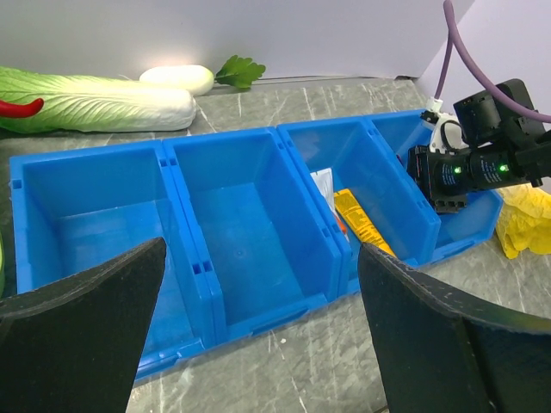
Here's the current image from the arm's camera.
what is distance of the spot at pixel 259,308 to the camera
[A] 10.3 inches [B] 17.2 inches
B
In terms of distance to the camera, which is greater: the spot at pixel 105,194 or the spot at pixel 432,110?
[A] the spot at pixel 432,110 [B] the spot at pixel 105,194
A
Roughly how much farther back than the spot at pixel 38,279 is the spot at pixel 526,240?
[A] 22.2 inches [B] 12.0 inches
B
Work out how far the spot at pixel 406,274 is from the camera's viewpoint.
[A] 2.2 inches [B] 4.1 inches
B
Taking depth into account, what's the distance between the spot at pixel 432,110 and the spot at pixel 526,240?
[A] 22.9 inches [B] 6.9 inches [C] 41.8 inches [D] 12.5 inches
D
